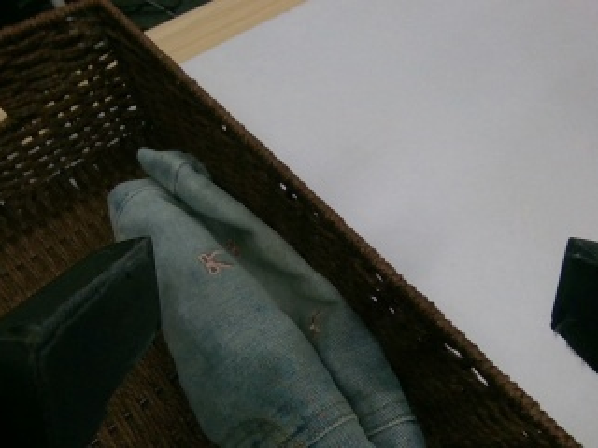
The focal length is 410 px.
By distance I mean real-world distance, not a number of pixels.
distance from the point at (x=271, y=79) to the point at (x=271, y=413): 30.8 centimetres.
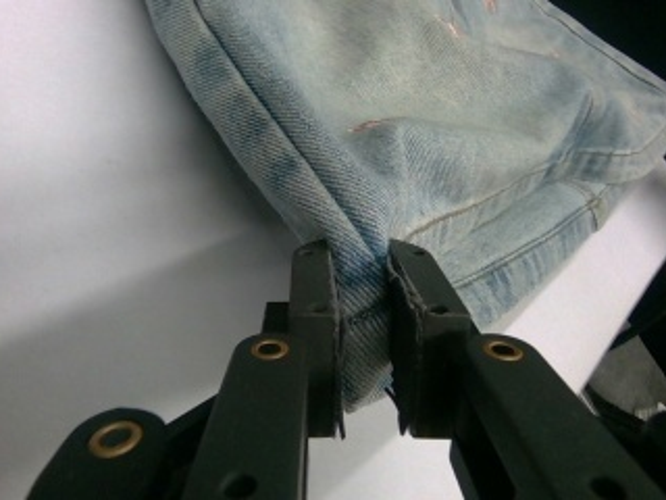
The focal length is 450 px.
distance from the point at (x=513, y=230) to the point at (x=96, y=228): 17.3 centimetres.
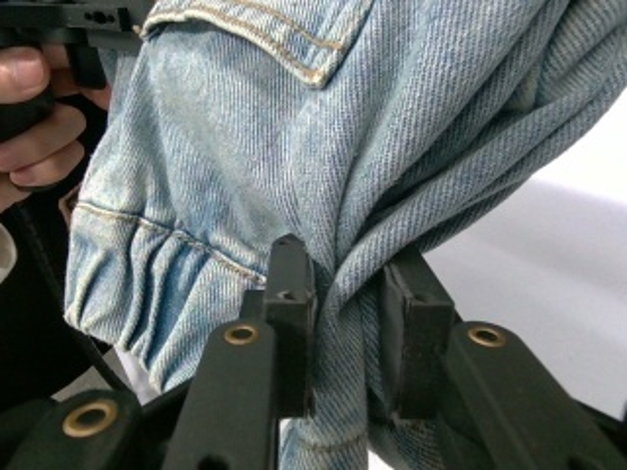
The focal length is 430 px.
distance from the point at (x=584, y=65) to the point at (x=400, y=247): 5.0 centimetres.
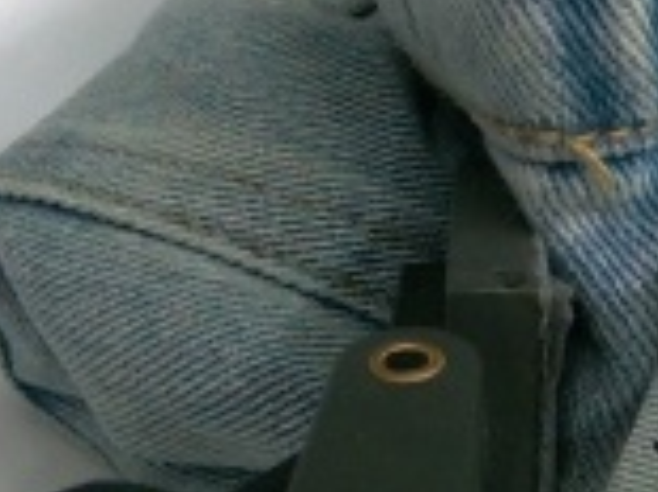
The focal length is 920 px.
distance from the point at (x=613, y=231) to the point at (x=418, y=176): 2.1 centimetres.
